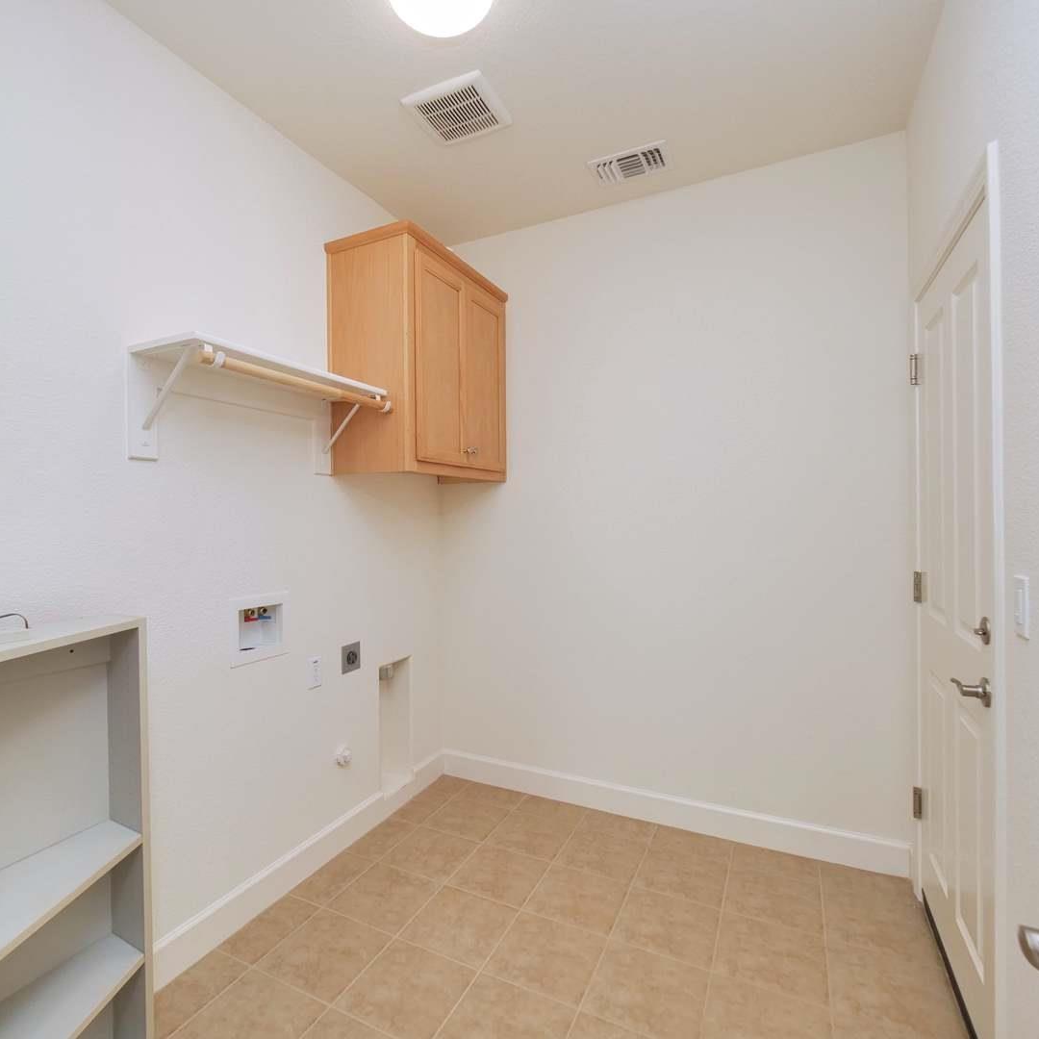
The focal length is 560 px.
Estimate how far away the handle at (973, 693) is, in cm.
132.4
